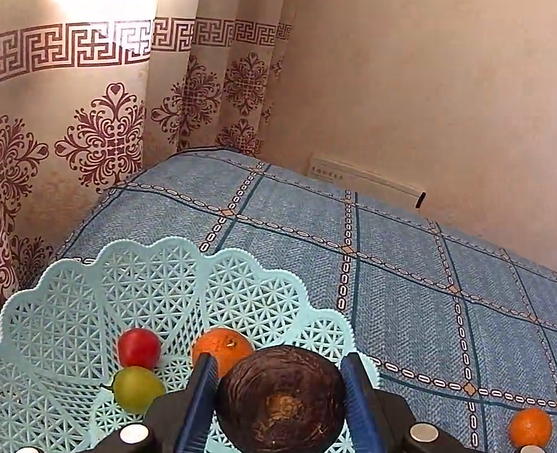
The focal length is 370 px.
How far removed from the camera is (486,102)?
3.462 feet

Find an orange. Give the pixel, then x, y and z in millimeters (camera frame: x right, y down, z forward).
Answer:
[223, 346], at (-33, 70, 210)

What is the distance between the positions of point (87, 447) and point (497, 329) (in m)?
0.388

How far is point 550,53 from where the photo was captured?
2.979 feet

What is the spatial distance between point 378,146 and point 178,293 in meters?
1.102

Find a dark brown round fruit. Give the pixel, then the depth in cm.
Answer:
(280, 406), 9.5 cm

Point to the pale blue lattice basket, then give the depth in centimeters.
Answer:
(50, 309), 19.3 centimeters

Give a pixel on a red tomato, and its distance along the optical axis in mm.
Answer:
(139, 347), 207 mm

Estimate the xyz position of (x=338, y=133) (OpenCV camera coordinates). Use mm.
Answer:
(200, -317, 1229)

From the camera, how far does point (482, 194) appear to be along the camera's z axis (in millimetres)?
1202

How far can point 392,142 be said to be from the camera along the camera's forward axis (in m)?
1.202

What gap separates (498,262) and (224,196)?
389 millimetres

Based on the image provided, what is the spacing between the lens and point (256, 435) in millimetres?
92

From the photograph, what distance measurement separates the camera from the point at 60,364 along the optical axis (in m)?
0.187

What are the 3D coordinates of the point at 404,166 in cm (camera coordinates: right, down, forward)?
(43.4, -21.3, 123.3)

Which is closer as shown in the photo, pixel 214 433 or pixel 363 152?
pixel 214 433

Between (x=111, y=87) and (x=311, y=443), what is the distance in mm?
390

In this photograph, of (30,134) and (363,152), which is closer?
(30,134)

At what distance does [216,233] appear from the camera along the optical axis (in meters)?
0.350

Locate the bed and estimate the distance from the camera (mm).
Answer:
(492, 309), 368 mm

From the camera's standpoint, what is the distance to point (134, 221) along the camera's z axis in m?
0.335

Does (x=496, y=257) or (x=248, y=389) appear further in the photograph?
(x=496, y=257)
